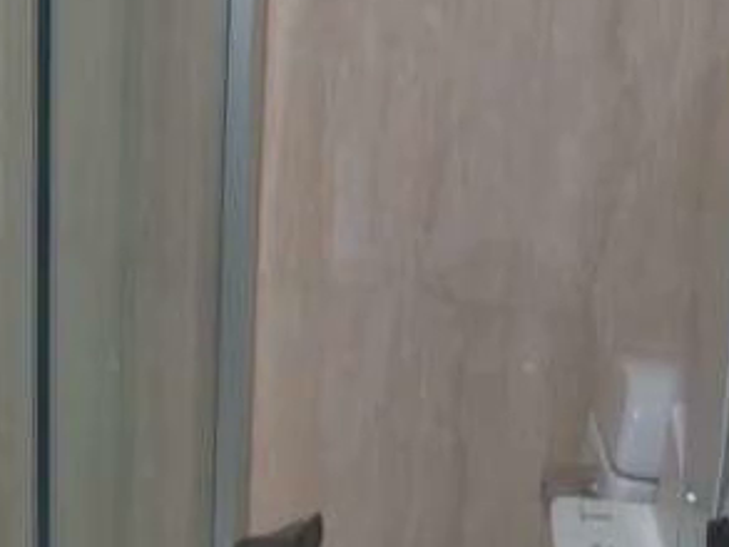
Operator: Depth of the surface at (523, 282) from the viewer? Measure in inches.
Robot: The depth is 30.2 inches.
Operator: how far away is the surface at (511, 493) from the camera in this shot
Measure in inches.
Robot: About 31.9 inches from the camera.
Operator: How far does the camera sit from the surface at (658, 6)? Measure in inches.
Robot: Its depth is about 28.2 inches.
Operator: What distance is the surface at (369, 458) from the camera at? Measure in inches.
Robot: About 32.2 inches.
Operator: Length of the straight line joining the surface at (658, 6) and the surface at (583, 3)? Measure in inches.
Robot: I'd say 2.8 inches.
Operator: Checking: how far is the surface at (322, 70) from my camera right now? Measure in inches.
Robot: The surface at (322, 70) sits about 29.4 inches away.
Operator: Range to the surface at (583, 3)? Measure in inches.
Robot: The surface at (583, 3) sits about 28.4 inches away.
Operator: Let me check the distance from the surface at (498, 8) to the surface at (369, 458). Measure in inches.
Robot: Just about 13.9 inches.
